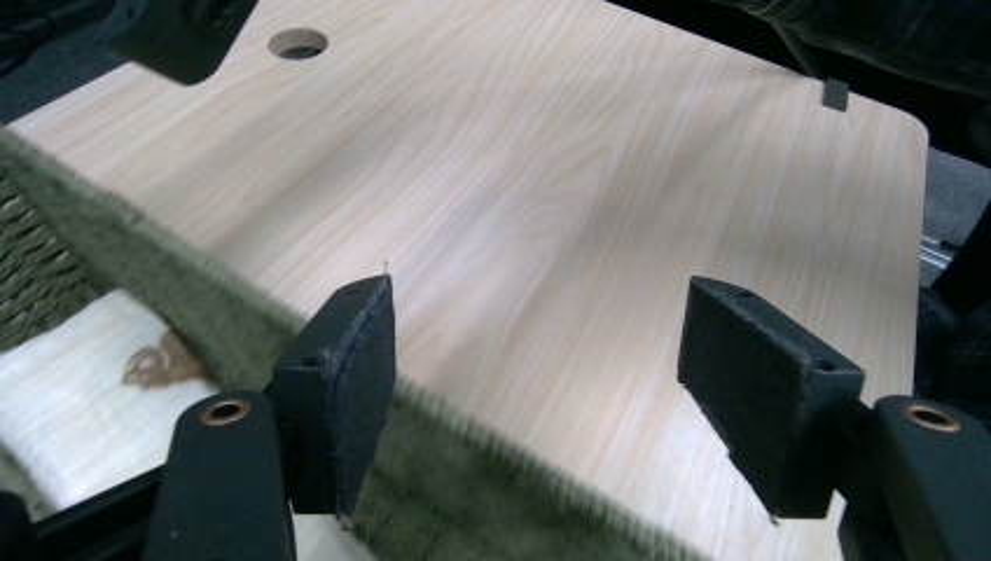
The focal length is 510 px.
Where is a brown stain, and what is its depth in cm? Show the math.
Position in the image: (162, 365)
Edges: (158, 341), (165, 383)
Size in the image = sqrt((165 - 158)**2 + (383 - 341)**2) = 43 px
Actual size ~ 2.2 cm
Depth = focal length * actual size / size in the image = 510 * 2.2 / 43 = 26.1 cm
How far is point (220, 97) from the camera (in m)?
0.388
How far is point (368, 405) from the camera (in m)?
0.085
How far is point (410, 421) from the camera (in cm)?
15.7
